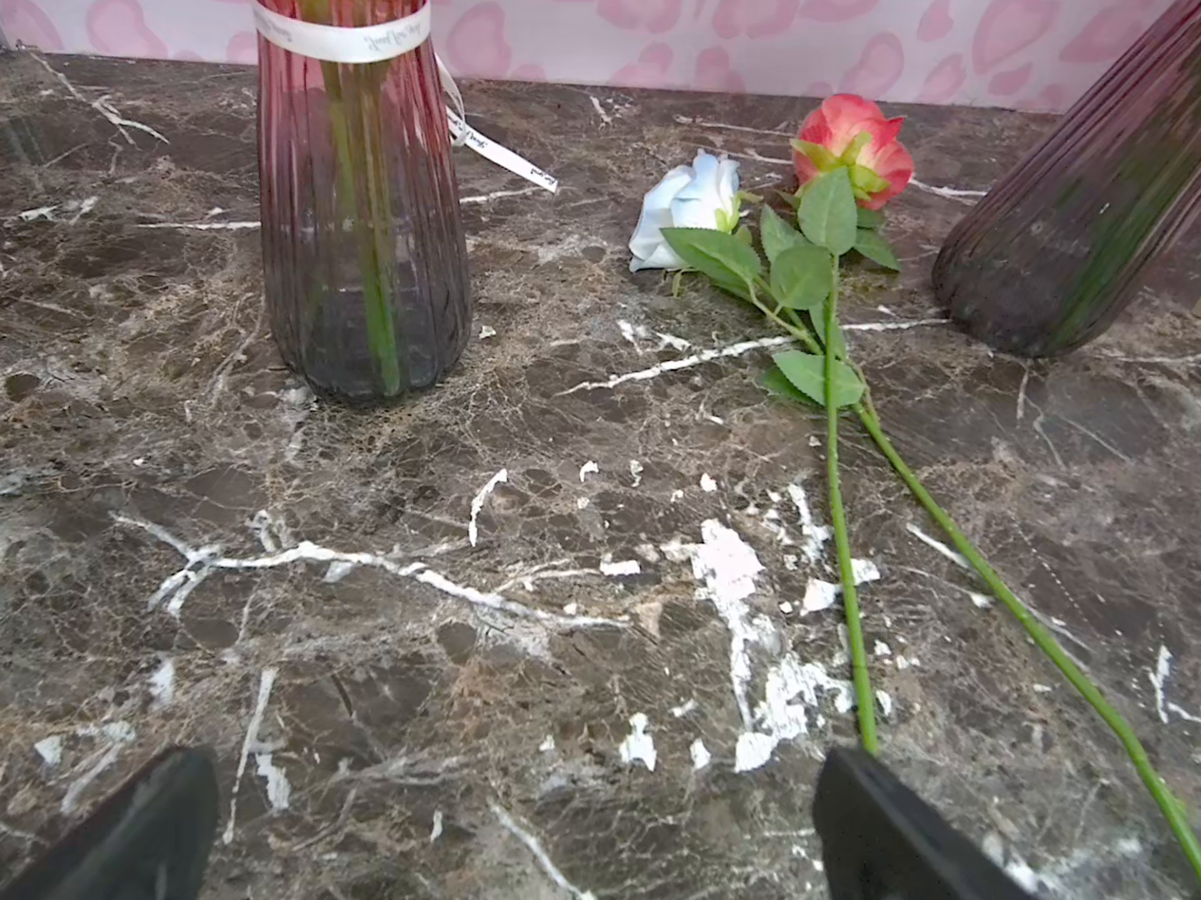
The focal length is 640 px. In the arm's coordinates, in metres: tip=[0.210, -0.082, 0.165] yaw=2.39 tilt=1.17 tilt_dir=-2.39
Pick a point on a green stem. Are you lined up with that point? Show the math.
Green stem: pixel (866, 410)
Spot straight below the gripper: (446, 895)
Error right in the picture ≈ 0.223 m
Error up in the picture ≈ 0.211 m
Picture right, in the arm's axes = (cos(yaw), sin(yaw)) = (cos(2.39), sin(2.39)) = (-0.731, 0.683)
Picture up, in the arm's axes = (-sin(yaw), cos(yaw)) = (-0.683, -0.731)
Move = error right × picture right + error up × picture up = 0.223 × (-0.731, 0.683) + 0.211 × (-0.683, -0.731) = (-0.307, -0.002) m
Goal = tip + move = (0.210, -0.082) + (-0.307, -0.002) = (-0.097, -0.084) m
Length of the move = √((-0.307)² + (-0.002)²) = 0.307 m
Lined up (within 0.02 m)? 0.307 ≥ 0.02, so no
